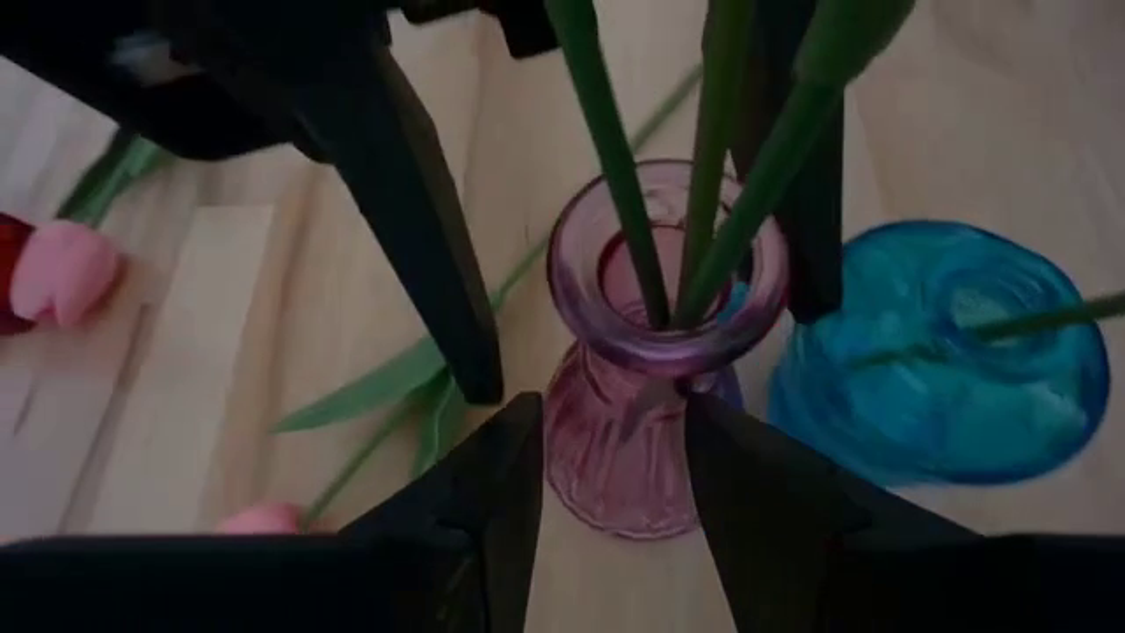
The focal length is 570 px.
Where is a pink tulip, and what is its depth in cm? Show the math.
Position in the image: (67, 264)
Edge pixels: (40, 322), (87, 228)
Span in pixels = √((87 - 40)² + (322 - 228)²) = 105 px
Real span ≈ 4.7 cm
Distance from the camera = focal length × real span / span in pixels = 570 × 4.7 / 105 = 25.5 cm
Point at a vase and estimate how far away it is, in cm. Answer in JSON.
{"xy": [971, 412], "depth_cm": 12.9}
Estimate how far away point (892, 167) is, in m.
0.253
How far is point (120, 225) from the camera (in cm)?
28.1
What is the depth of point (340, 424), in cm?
23.0
